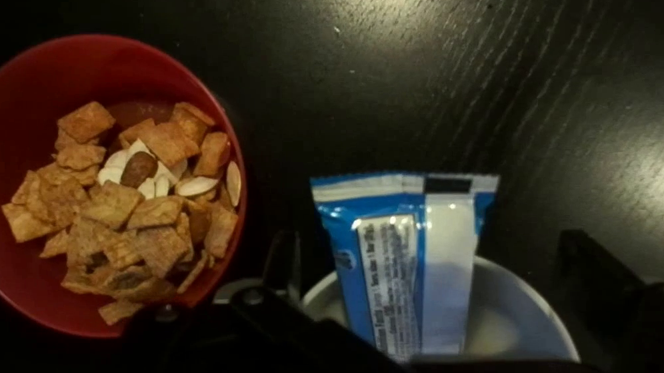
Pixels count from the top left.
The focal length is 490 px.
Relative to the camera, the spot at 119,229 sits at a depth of 19.7 cm.
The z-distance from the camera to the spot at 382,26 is 22.8 cm.
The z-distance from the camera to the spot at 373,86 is 23.0 cm.
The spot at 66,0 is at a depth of 23.8 cm.
